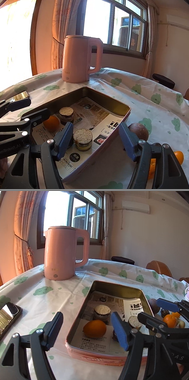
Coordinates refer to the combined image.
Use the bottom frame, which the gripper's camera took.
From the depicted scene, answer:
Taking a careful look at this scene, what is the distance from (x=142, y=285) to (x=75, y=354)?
391mm

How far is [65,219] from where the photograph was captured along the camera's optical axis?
1104 mm

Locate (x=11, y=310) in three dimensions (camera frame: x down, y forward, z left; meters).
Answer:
(0.061, 0.145, 0.207)

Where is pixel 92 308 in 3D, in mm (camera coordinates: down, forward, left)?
(57, 215, 5)

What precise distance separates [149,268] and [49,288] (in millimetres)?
1999

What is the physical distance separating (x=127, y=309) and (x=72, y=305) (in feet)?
0.484

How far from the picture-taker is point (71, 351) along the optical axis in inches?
3.46

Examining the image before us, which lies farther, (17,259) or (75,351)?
(17,259)

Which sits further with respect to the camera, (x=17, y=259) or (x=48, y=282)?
(x=17, y=259)

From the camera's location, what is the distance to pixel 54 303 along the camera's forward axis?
0.214 meters

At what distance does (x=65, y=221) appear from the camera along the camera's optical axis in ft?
3.655

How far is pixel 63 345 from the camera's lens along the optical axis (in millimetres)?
120

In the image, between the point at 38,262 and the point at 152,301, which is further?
the point at 38,262

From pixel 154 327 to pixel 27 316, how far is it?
246 mm

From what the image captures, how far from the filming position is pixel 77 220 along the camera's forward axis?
133.1 cm

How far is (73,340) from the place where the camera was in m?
0.131

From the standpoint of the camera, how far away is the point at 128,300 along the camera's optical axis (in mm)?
259
